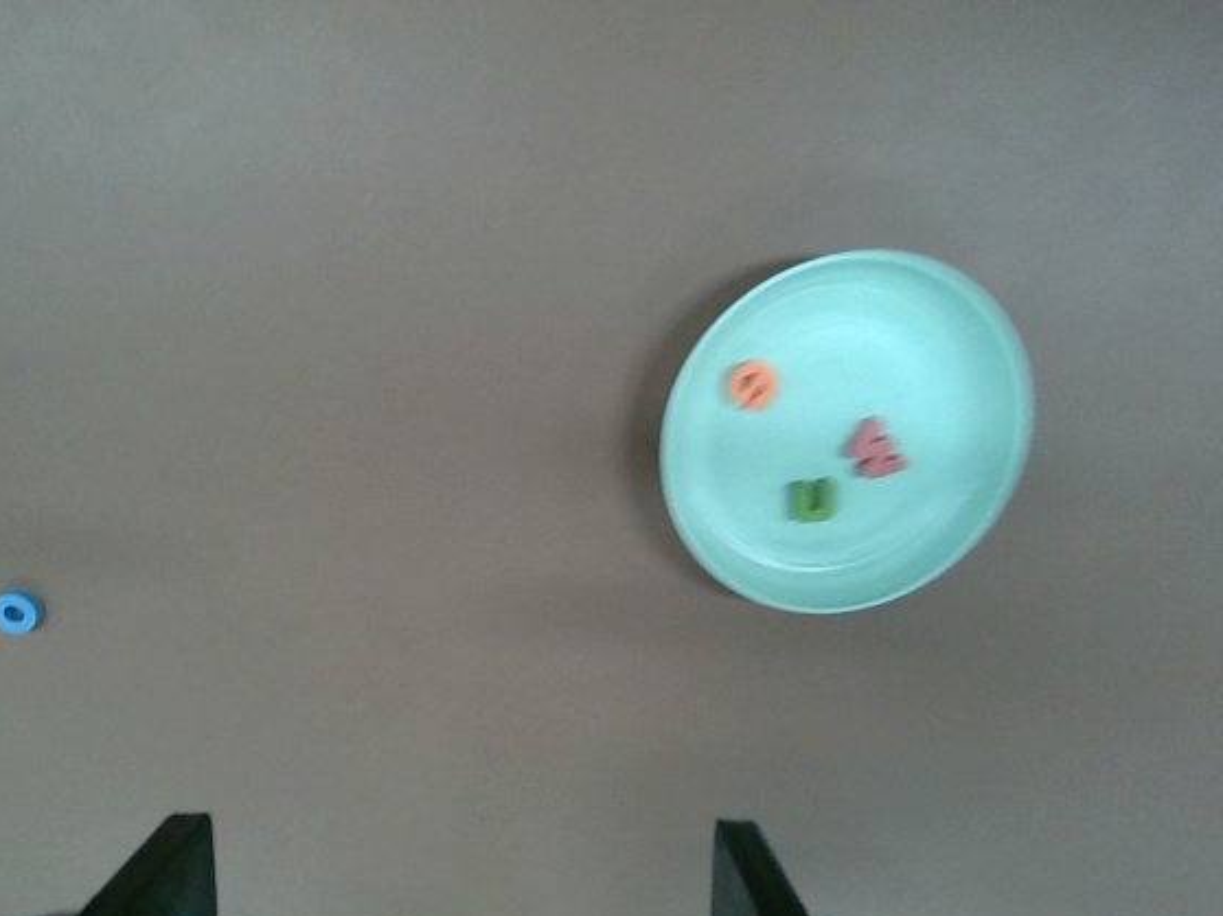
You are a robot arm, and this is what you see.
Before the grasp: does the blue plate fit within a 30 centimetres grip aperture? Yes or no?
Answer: yes
